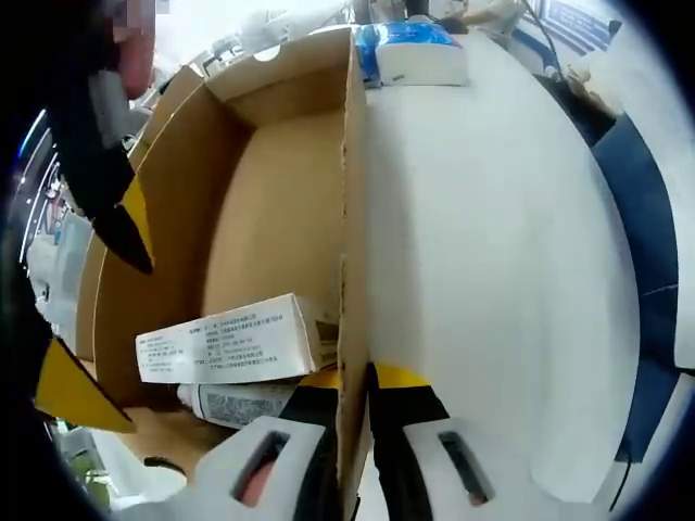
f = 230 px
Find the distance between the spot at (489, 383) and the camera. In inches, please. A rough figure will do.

4 in.

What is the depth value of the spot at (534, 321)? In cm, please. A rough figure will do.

11 cm.

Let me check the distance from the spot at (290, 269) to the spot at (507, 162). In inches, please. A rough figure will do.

8 in.

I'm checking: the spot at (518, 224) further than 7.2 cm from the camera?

Yes.

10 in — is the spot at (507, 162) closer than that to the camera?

Yes.

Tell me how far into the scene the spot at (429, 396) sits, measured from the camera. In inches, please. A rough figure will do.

3 in.

